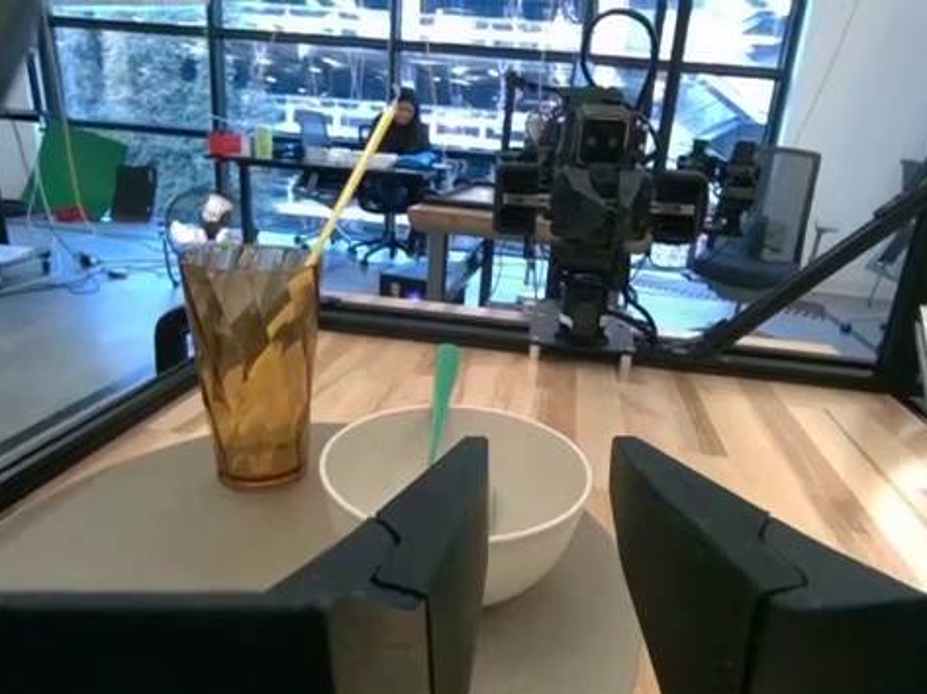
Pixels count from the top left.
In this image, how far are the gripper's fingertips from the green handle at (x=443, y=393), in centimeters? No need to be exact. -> 33 centimeters
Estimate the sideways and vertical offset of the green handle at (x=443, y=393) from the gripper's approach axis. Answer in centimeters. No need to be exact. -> 5 centimeters left; 11 centimeters down
